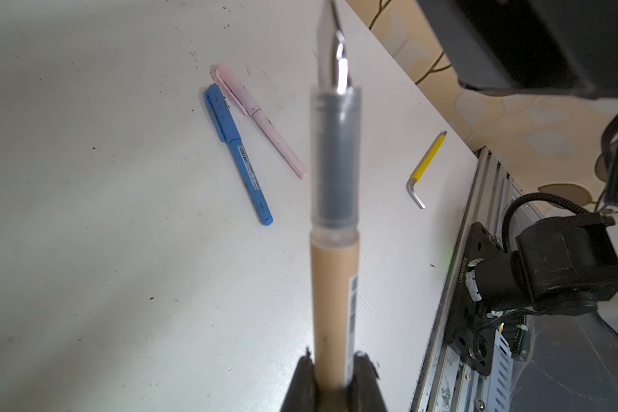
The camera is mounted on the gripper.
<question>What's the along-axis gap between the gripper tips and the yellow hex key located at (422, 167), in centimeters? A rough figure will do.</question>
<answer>about 34 centimeters</answer>
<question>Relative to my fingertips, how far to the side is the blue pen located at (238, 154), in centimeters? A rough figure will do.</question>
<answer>8 centimeters to the left</answer>
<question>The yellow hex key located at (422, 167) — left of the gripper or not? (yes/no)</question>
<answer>no</answer>
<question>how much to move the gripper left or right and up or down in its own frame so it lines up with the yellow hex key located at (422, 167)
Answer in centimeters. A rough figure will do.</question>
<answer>14 centimeters to the right / 5 centimeters down</answer>
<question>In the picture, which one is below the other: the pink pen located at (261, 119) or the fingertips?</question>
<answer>the fingertips</answer>
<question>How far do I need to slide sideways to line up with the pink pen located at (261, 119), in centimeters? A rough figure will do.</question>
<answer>7 centimeters to the left</answer>
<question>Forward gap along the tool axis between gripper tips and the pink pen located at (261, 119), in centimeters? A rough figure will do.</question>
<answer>about 24 centimeters</answer>
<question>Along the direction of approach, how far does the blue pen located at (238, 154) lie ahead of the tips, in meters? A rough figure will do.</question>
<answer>about 0.19 meters</answer>
